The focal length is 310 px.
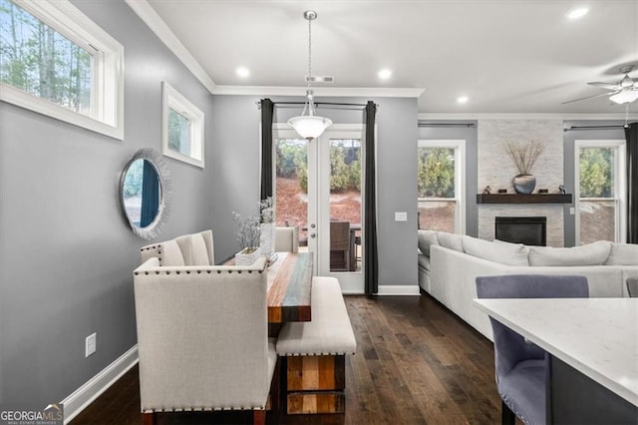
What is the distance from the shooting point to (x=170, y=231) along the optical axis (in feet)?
10.3

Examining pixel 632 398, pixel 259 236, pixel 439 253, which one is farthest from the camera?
pixel 439 253

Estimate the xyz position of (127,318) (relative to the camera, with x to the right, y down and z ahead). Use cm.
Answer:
(-147, 82, 236)

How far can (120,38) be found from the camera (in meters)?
2.29

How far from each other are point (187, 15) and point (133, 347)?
2.86 meters

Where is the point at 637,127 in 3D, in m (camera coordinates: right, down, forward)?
(5.70, -1.53, 5.49)

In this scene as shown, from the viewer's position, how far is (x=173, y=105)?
3303 millimetres

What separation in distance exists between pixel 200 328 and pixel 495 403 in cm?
186

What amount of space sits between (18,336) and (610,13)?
4870 mm

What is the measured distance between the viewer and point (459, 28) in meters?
2.95

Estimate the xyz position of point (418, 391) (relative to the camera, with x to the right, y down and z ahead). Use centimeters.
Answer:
(67, 120, 206)

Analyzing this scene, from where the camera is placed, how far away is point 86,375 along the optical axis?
194cm

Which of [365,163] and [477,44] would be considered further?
[365,163]

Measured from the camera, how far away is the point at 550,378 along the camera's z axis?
0.91 metres

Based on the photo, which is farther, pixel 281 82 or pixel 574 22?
pixel 281 82

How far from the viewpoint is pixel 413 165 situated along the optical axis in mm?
4484

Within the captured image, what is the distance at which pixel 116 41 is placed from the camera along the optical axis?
7.27ft

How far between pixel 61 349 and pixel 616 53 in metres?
5.75

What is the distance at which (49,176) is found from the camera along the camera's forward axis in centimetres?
166

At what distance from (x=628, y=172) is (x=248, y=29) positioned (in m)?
6.92

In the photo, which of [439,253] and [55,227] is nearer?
[55,227]

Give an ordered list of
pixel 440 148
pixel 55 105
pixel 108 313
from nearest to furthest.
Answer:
pixel 55 105, pixel 108 313, pixel 440 148

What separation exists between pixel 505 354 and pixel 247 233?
198cm
